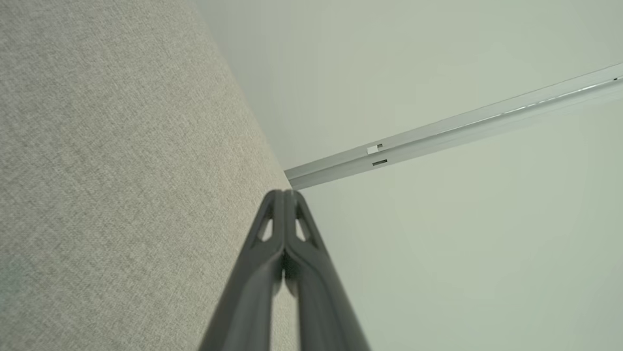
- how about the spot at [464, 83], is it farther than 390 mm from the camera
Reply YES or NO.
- YES
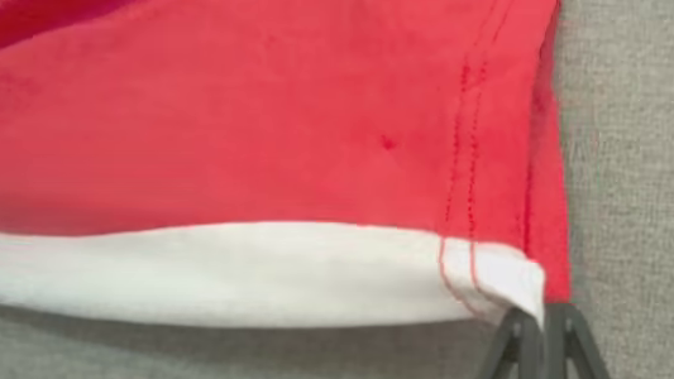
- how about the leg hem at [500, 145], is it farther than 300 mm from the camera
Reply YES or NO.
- NO
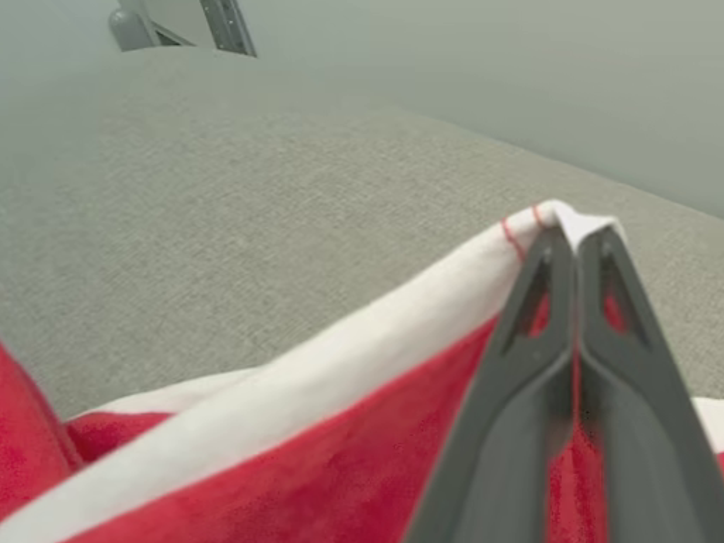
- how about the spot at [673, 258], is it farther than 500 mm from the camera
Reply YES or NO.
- NO
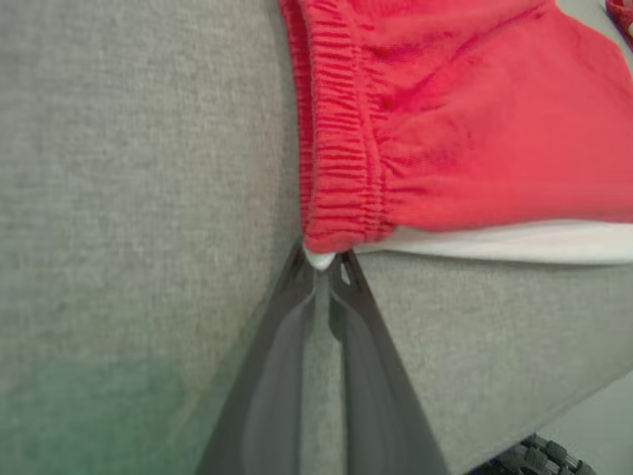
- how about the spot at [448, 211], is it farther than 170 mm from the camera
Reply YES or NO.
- NO
